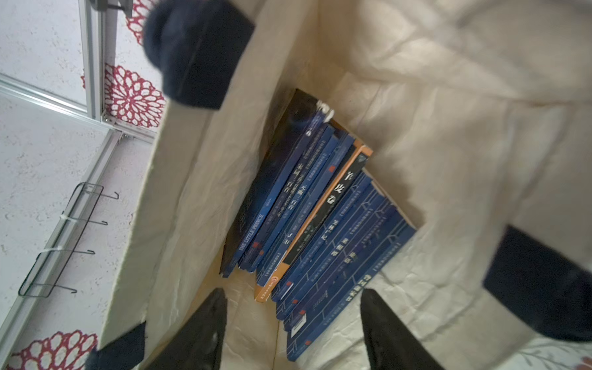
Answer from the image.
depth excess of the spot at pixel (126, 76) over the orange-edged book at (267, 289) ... 284 millimeters
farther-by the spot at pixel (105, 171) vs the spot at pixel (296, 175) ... 384 millimeters
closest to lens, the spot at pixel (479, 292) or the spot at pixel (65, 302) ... the spot at pixel (479, 292)
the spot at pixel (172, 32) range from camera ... 68 millimeters
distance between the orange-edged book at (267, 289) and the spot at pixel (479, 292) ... 198 millimeters
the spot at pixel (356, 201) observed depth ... 219 millimeters
